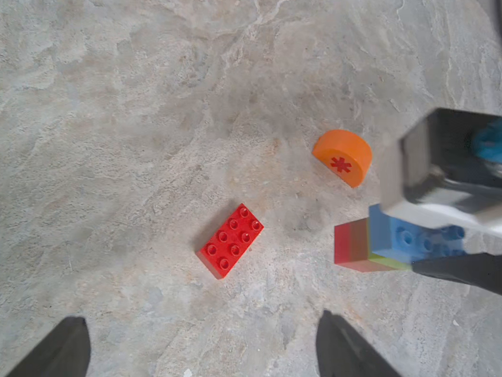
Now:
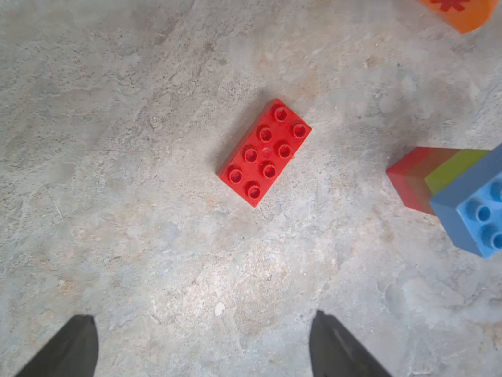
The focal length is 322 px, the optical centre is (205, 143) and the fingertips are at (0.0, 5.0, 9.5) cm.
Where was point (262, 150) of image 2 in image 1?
[231, 234]
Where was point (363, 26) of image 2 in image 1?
[294, 172]
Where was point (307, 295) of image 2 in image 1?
[261, 371]
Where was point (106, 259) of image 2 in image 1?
[99, 313]
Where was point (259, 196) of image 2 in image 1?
[227, 268]
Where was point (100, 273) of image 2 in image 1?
[91, 325]
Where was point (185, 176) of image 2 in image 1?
[173, 252]
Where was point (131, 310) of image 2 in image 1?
[110, 366]
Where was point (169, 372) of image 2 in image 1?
out of view
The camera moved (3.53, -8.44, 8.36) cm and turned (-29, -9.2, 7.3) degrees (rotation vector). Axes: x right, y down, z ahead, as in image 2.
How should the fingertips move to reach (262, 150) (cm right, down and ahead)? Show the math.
Same point in image 1: (231, 234)
Lens distortion: small, but non-square pixels can throw off triangulation
Depth: about 21.0 cm
Right of the camera = (x - centre x) * depth / focal length = (262 - 205) * 21.0 / 322 = 3.7 cm
Down from the camera = (y - centre y) * depth / focal length = (150 - 143) * 21.0 / 322 = 0.5 cm
Offset = (right, down, depth) - fingertips = (3.7, 0.5, 21.0) - (0.0, 5.0, 9.5) = (3.7, -4.5, 11.5) cm
Between the fingers? no
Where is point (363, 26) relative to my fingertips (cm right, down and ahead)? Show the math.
Same point in image 1: (294, 172)
Lens distortion: small, but non-square pixels can throw off triangulation
Depth: about 23.1 cm
Right of the camera: about 11.4 cm
Down from the camera: about -7.9 cm
Offset = (right, down, depth) - fingertips = (11.4, -7.9, 23.1) - (0.0, 5.0, 9.5) = (11.4, -12.9, 13.6) cm
Between the fingers? no
